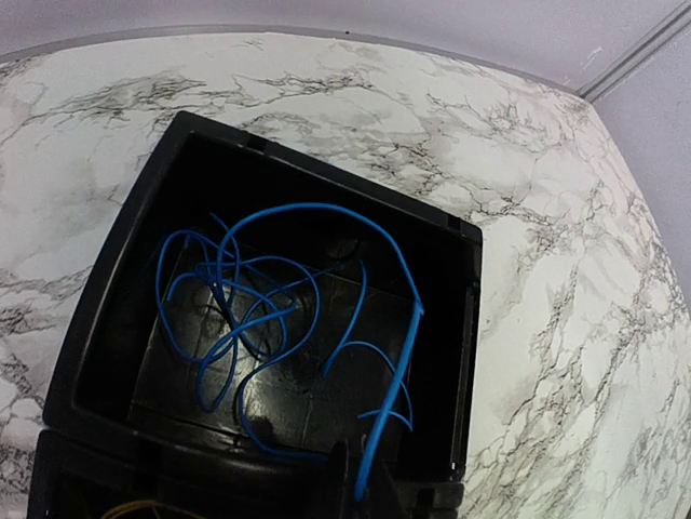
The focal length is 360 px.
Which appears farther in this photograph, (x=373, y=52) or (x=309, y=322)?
(x=373, y=52)

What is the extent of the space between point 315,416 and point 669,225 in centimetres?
70.8

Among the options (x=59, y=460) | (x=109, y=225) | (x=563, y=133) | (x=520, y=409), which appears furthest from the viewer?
(x=563, y=133)

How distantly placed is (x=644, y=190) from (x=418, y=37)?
0.52m

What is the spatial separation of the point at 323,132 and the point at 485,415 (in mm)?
226

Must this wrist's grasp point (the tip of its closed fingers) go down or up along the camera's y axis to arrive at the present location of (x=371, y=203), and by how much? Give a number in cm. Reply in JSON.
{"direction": "up", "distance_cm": 7.8}

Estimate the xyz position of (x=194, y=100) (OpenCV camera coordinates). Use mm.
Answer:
(-109, -115, 218)

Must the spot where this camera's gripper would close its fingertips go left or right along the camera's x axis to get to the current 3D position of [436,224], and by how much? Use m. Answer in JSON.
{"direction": "right", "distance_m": 0.035}

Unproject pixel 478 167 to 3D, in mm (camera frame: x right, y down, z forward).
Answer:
(114, -89, 306)

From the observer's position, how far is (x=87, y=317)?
0.287 feet

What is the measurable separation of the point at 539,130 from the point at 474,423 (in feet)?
1.17

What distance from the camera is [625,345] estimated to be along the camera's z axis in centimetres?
31.8

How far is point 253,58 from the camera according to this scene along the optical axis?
252mm

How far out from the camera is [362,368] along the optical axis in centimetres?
19.6

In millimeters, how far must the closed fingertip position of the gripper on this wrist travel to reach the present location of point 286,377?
93

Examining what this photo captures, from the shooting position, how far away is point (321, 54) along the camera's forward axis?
0.927ft

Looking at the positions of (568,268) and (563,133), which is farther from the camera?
(563,133)

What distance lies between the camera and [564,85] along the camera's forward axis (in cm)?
53.3

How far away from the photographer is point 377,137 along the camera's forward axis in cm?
26.8

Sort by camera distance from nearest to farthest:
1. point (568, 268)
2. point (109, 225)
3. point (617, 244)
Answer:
1. point (109, 225)
2. point (568, 268)
3. point (617, 244)

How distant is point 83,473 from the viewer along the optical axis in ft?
0.23

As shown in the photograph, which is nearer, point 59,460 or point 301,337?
point 59,460

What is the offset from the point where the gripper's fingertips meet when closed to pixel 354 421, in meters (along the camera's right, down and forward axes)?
(0.000, 0.029, 0.091)

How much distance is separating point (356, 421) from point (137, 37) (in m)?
0.33

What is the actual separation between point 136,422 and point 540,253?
326 millimetres

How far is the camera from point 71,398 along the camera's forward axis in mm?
77

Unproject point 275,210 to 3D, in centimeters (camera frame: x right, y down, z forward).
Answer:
(-3.2, -2.4, 15.1)
